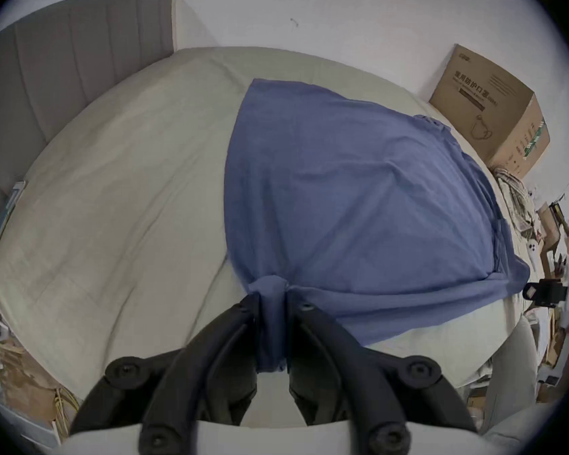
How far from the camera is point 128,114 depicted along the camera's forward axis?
0.716 ft

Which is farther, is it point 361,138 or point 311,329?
point 361,138

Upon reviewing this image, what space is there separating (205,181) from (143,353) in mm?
160

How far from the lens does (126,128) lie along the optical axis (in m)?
0.198

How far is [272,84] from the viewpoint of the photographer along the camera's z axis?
1.047 ft

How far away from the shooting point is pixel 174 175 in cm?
16.9

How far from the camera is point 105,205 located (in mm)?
137

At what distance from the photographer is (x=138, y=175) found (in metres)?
0.161

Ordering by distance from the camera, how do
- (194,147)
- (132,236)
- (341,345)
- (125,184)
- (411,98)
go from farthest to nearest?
(411,98), (194,147), (125,184), (132,236), (341,345)

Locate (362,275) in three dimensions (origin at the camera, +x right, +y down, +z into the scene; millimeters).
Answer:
(69, 43, 158)

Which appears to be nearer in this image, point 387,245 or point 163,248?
point 163,248

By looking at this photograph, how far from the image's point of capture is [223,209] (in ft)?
0.526

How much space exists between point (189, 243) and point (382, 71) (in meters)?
1.205

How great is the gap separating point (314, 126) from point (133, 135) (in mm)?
265

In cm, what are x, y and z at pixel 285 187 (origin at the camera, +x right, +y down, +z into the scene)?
(0.1, -4.0, 19.1)

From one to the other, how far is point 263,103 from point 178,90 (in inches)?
7.43

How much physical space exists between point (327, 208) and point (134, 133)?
0.926 ft

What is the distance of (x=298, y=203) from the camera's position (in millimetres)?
183

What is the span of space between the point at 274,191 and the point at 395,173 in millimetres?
170

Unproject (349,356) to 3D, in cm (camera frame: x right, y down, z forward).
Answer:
(2.5, 4.8, 5.9)

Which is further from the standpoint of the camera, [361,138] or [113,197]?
[361,138]

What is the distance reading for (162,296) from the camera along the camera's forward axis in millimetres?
116

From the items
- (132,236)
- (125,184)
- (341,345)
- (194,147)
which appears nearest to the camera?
(341,345)
